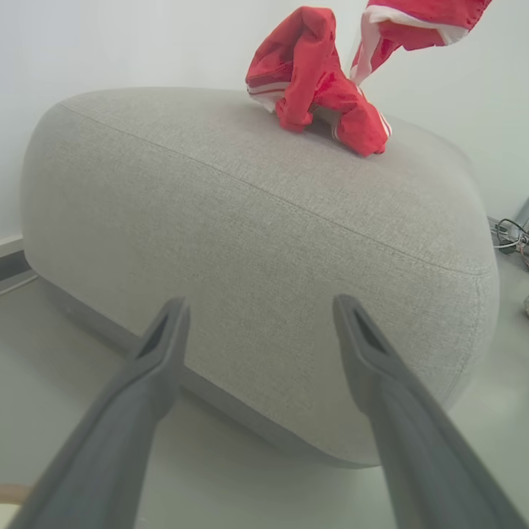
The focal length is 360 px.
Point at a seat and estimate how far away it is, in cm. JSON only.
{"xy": [253, 220], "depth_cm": 31.9}
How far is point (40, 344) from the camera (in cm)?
51.6
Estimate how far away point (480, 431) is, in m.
0.60
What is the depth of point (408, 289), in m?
0.29
